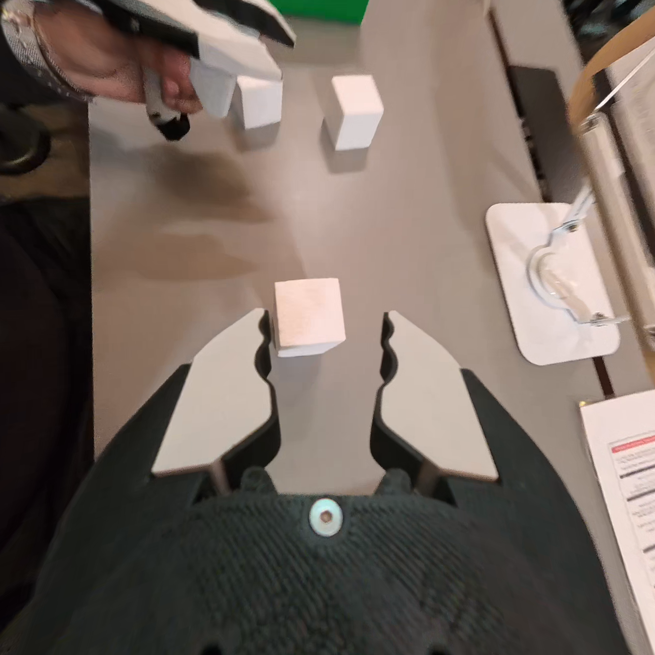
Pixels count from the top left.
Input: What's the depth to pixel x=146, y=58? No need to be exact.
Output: Estimated at 8 inches.
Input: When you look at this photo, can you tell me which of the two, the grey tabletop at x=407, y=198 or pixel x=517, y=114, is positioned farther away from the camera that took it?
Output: I think pixel x=517, y=114.
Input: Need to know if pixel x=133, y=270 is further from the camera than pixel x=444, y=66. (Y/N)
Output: N
